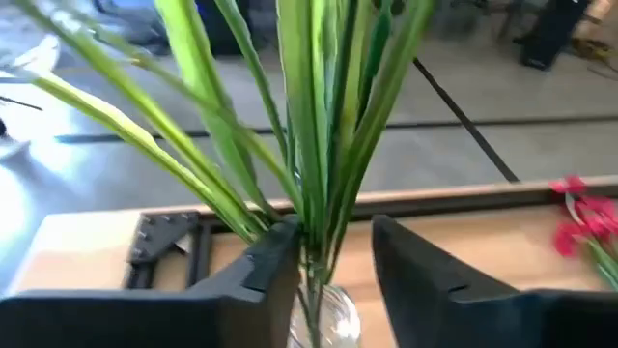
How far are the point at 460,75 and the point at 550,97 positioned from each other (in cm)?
70.0

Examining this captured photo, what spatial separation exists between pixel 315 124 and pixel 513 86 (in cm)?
303.6

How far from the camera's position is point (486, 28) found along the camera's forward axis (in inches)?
134.63

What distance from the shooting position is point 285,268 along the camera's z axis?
0.074 m

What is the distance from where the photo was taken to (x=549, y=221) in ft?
1.314

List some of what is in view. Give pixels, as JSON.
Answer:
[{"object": "clear vase", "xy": [328, 317]}]

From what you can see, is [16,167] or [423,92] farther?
[423,92]

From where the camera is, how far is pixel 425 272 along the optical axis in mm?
67

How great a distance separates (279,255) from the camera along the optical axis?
0.239 feet

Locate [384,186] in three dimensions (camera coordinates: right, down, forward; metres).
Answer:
(0.387, 0.050, 1.646)

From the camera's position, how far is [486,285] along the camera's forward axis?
61 millimetres

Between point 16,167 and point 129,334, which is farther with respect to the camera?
point 16,167

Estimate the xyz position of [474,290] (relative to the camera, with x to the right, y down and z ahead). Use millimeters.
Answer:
(31, 22, 59)

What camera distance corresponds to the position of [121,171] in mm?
1597

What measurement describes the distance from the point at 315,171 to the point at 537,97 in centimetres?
300.6

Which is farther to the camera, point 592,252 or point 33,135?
point 33,135

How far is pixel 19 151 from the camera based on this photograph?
1.658 m

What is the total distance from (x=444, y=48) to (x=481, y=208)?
122.10 inches
